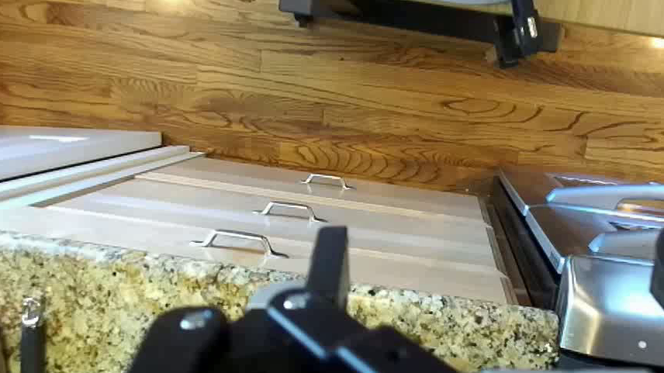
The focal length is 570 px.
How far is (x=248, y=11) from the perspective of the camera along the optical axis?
1559 mm

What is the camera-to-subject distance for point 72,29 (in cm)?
165.9

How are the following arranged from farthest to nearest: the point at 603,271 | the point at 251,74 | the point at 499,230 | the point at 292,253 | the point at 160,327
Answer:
the point at 251,74 → the point at 499,230 → the point at 292,253 → the point at 603,271 → the point at 160,327

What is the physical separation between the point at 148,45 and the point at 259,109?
0.345 meters

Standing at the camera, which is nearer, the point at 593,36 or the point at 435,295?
the point at 435,295

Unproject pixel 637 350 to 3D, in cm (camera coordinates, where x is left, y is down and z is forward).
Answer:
(-30.5, 16.4, 53.6)

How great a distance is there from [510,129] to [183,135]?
2.945 ft

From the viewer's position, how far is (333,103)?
155.4 cm

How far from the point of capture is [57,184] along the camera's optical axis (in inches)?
40.97

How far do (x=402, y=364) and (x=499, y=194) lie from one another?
1.254 metres

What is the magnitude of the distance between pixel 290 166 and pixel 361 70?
1.070 ft

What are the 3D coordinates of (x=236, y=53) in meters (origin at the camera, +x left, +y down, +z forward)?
(0.253, -0.356, 1.583)

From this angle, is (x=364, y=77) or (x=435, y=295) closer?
(x=435, y=295)

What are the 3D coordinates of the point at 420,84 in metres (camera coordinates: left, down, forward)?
(-0.236, -0.270, 1.502)

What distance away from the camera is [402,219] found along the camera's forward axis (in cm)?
103.7

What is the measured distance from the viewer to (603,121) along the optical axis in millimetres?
1427

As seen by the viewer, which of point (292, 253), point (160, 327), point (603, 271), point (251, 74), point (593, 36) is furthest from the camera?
point (251, 74)

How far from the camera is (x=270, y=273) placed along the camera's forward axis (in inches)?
24.97

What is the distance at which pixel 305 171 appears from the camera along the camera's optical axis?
1593 millimetres

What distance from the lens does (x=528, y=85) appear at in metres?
1.450

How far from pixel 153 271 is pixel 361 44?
1022 mm

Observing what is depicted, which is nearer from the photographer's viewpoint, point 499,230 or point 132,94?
point 499,230

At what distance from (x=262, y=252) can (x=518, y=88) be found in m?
0.986
